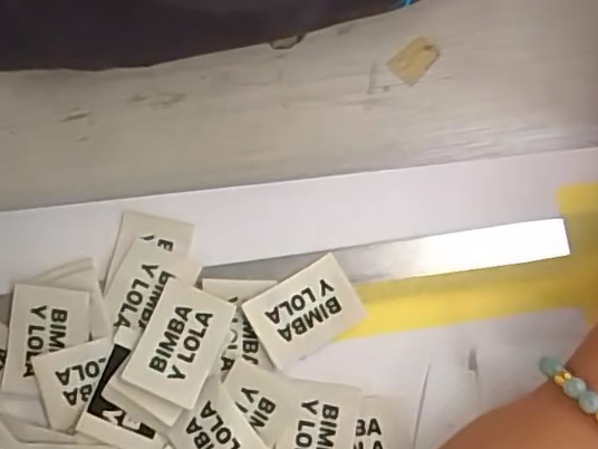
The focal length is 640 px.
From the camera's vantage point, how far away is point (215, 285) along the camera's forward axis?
0.966 ft

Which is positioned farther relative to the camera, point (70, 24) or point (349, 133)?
point (349, 133)

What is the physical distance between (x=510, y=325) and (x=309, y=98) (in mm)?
148

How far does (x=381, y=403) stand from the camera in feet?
0.966

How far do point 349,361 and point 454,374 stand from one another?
48 mm

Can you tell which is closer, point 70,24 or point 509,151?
point 70,24

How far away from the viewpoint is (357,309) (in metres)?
0.299

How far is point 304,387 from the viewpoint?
29.1cm

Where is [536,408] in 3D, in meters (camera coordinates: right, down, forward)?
(0.088, 0.069, 0.247)

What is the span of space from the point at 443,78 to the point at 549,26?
0.067m

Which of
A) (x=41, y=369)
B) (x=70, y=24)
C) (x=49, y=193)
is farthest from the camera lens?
(x=49, y=193)

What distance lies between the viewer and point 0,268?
0.299 meters

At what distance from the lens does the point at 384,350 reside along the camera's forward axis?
30.0cm

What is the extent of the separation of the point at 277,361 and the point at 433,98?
157mm

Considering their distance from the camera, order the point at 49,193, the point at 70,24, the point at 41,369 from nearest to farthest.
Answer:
the point at 70,24 → the point at 41,369 → the point at 49,193

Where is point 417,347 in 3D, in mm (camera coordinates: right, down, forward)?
(54, 57, 302)

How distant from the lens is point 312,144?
0.330 metres

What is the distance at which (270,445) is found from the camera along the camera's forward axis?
0.933ft

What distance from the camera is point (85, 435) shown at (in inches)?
11.15

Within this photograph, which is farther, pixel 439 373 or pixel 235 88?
pixel 235 88

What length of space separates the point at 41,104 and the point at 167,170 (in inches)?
3.03

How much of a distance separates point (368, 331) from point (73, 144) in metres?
0.177

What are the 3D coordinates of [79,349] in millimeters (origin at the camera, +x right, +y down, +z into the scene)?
(-99, 56, 286)
